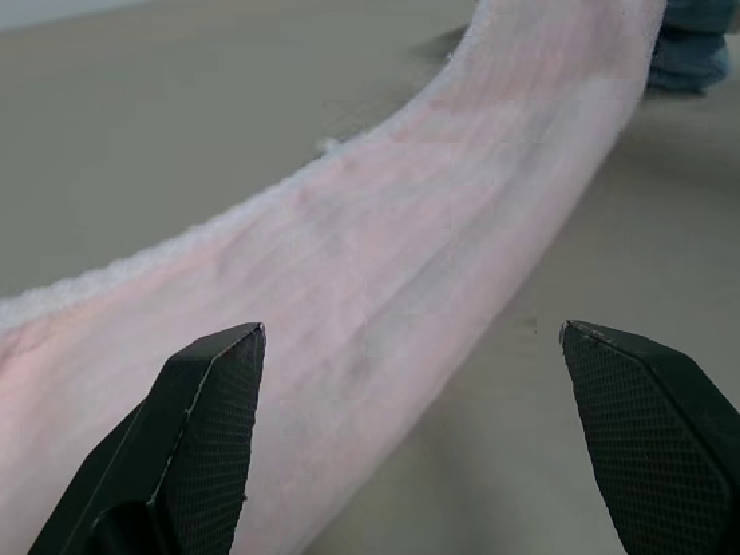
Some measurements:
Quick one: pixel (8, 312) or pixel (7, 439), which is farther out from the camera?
pixel (8, 312)
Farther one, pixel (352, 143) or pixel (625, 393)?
pixel (352, 143)
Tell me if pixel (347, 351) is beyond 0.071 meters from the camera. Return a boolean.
True
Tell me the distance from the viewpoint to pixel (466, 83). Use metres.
0.304
